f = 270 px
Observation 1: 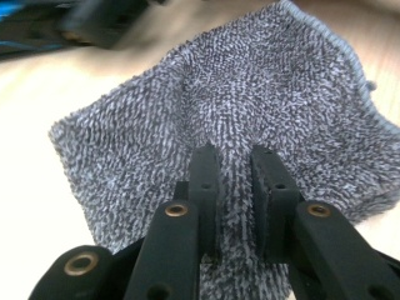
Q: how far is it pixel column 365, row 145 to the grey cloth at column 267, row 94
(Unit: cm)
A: 5.2 centimeters.
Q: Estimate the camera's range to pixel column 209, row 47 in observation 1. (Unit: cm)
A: 16.1 centimeters.
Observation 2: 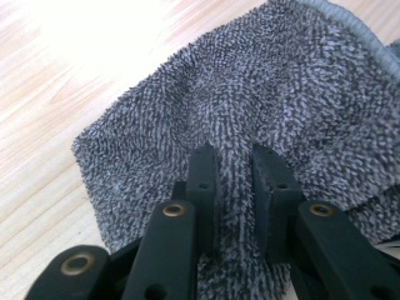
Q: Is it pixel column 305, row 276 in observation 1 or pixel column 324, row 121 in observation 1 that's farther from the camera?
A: Pixel column 324, row 121 in observation 1.
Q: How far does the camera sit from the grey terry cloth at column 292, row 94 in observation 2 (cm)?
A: 10.1 centimeters.
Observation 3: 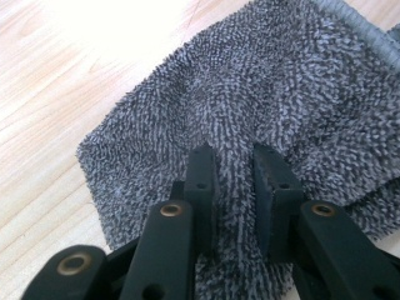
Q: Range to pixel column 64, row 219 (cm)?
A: 14.7 centimeters.
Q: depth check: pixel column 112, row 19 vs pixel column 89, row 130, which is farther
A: Pixel column 112, row 19.
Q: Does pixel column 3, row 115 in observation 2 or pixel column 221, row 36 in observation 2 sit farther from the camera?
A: Pixel column 3, row 115 in observation 2.
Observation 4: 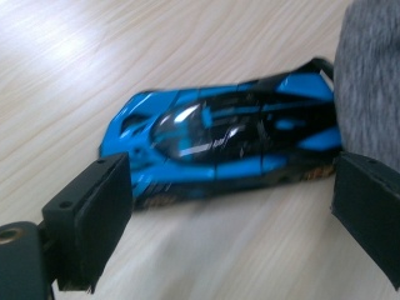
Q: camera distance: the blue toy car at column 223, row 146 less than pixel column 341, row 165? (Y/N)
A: N.
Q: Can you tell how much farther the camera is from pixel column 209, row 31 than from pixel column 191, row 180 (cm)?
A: 8.9 centimeters.
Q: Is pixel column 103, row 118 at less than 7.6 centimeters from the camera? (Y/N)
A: N.
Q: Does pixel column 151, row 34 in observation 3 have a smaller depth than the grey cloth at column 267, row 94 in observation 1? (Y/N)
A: N.
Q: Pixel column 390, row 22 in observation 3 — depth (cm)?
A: 16.8 centimeters.
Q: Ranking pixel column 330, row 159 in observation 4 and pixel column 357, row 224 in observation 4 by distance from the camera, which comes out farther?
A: Pixel column 330, row 159 in observation 4.
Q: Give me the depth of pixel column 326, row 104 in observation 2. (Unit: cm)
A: 9.7 centimeters.
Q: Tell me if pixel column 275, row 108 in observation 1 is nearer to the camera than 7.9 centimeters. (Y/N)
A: N.
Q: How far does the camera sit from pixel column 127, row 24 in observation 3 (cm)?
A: 19.3 centimeters.
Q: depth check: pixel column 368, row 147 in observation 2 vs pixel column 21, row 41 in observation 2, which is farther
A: Pixel column 21, row 41 in observation 2.
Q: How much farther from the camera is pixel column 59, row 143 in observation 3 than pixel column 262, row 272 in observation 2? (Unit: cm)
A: 8.0 centimeters.
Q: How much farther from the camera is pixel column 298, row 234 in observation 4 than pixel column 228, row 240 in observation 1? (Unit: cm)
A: 5.7 centimeters.
